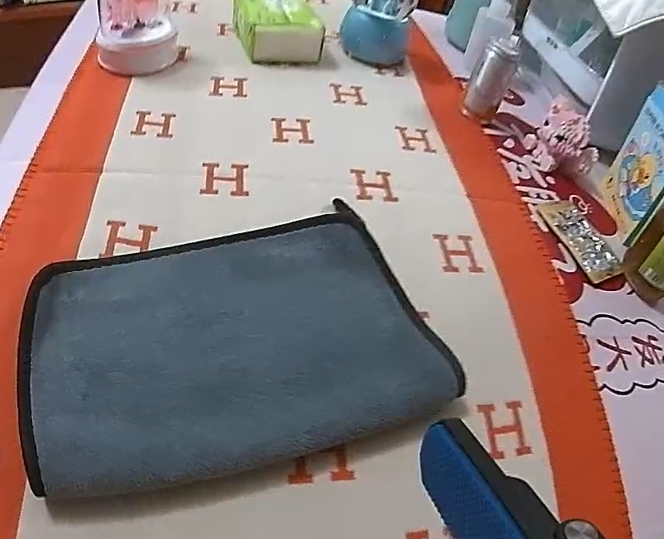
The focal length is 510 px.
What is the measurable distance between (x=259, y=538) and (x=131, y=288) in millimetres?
205

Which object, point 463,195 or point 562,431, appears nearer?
point 562,431

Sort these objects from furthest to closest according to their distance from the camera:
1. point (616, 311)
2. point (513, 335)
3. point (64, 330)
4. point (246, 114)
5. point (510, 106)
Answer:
point (510, 106)
point (246, 114)
point (616, 311)
point (513, 335)
point (64, 330)

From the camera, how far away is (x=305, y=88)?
61.4 centimetres

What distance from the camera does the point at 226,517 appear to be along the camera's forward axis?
0.282 metres

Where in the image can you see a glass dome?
(134, 3)

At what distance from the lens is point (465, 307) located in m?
0.438

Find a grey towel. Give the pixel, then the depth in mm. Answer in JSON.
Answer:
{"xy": [215, 355], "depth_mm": 340}

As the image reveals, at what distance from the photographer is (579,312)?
0.474m

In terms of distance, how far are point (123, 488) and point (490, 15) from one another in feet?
2.549

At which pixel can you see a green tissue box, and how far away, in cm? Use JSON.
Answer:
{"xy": [277, 24], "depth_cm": 60.1}

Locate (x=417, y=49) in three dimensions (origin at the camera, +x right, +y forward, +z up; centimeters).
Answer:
(15.5, 77.6, 35.5)

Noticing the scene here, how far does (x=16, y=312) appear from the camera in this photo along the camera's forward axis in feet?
1.086

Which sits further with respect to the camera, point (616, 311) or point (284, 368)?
point (616, 311)

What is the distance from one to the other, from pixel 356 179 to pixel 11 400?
1.238 ft

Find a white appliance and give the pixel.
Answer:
(620, 49)

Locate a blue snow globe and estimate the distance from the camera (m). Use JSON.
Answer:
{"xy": [378, 11], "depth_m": 0.651}

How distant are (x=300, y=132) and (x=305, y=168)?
0.206 feet

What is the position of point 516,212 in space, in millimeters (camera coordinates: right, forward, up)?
(210, 545, 63)

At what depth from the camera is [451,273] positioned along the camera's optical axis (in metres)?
0.460

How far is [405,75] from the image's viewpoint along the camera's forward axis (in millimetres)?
698

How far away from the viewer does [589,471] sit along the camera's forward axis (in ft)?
1.186
